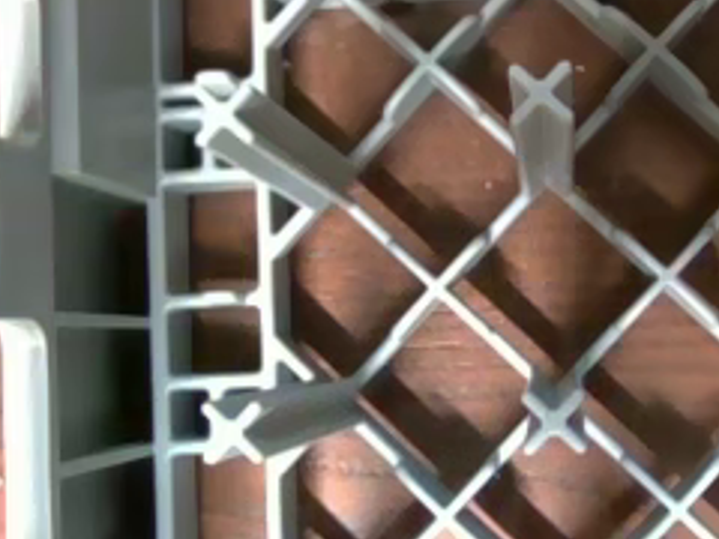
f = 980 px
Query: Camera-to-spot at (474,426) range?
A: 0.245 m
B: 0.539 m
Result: A
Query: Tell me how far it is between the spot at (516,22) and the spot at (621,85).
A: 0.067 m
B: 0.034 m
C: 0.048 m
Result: B
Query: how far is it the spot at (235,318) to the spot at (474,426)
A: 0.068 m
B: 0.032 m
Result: A
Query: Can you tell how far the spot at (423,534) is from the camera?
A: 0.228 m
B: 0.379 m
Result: A
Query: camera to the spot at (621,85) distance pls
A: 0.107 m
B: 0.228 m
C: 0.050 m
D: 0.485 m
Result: B
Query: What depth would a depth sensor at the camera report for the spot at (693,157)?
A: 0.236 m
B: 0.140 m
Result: A
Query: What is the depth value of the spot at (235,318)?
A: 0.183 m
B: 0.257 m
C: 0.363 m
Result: B
